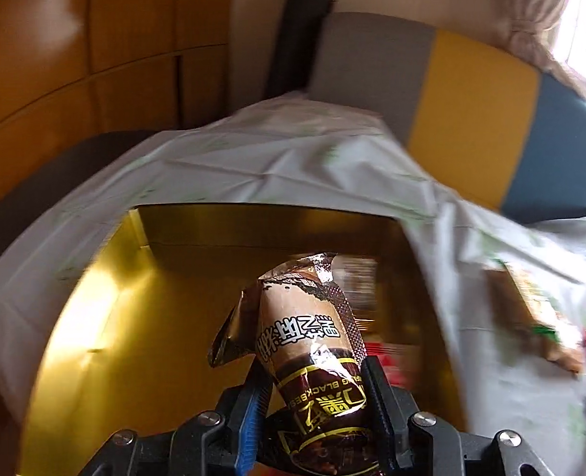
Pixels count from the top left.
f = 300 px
**Question:** How far from the brown snack pack located at (310, 333) is point (132, 355) in cm?
**Answer:** 18.0

**Question:** Tell me how far it is between point (559, 253) and the gold box located at (97, 313). Report lengths in cm.
**Answer:** 65.7

**Question:** Estimate the true distance between point (64, 259) and point (161, 206). Report lengths in cm.
**Answer:** 15.9

**Question:** Who's farther from the camera here, point (462, 158) or the brown snack pack located at (310, 333)?
**Answer:** point (462, 158)

**Question:** Find the distance between the gold box located at (97, 313) and the camera. Report lengths in cm.
**Answer:** 21.0

